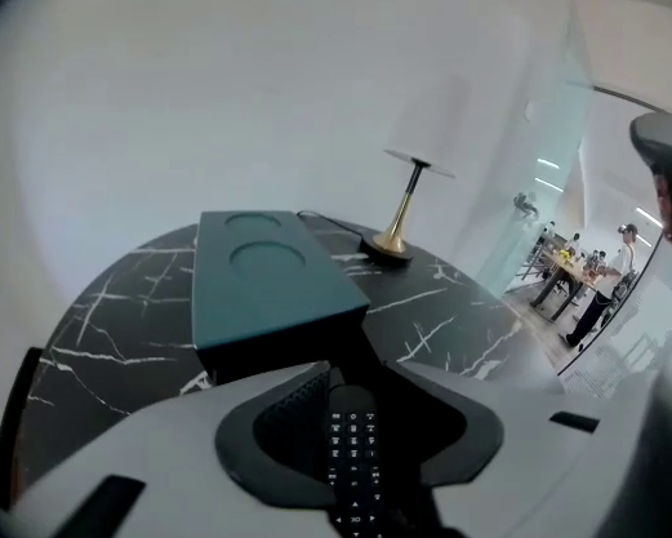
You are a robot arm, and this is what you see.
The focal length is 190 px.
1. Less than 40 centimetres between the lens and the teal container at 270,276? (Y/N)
Y
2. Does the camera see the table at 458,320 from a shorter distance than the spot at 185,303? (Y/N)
N
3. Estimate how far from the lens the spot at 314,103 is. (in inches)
14.4 inches
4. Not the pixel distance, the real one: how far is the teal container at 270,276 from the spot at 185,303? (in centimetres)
13.3 centimetres
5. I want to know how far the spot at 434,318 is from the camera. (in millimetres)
287 millimetres
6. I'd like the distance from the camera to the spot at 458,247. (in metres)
0.856 metres
